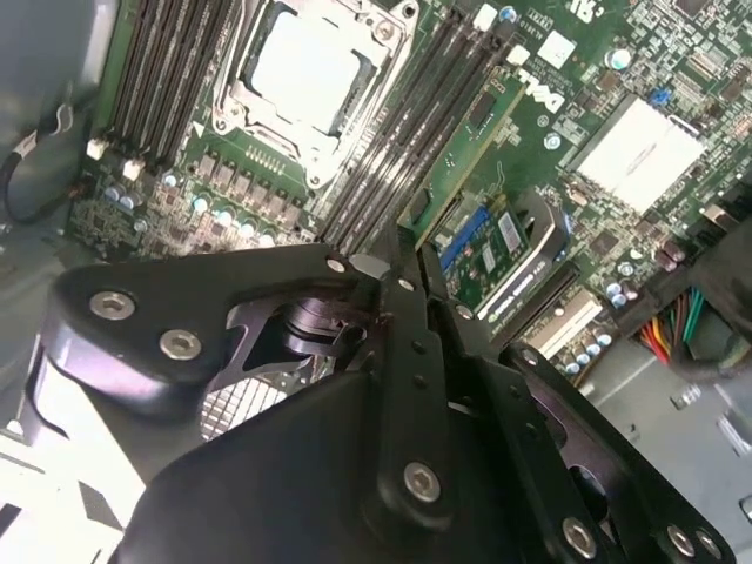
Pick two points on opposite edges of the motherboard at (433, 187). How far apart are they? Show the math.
Actual span ≈ 35.4 cm
Edge pixels: (93, 187), (744, 187)
Span in pixels = 744 − 93 = 651 px
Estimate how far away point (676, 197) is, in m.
0.24
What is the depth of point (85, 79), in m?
0.23
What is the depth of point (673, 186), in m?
0.24
